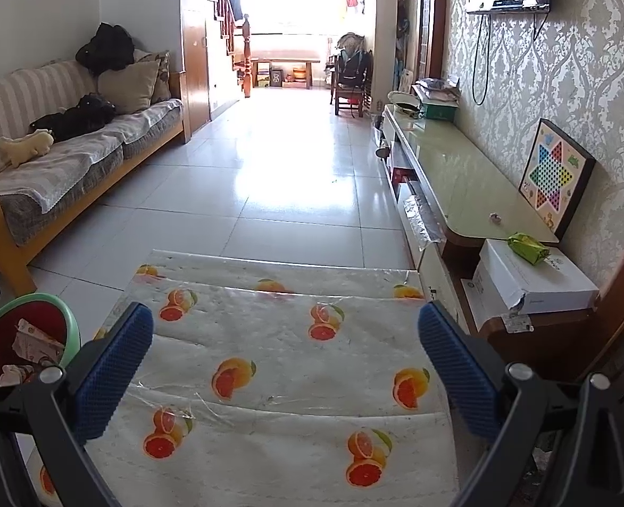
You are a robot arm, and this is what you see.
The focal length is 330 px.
> Looking at this photo, what's the depth of point (505, 149)? A rough figure will do. Reply in plain English.
About 46 inches from the camera.
> Is the gap between the camera and point (201, 346) smaller than 10 inches?
no
> What is the depth value of the bin at (73, 325)? A rough figure will do. Reply in plain English.
Approximately 16 inches.
> Figure out the depth difference between point (346, 213) and the closer point (89, 273)
A rough figure will do. Reply in plain English.
20 inches more distance.
> Need to know if point (265, 296) is further from the camera than point (118, 144).
no
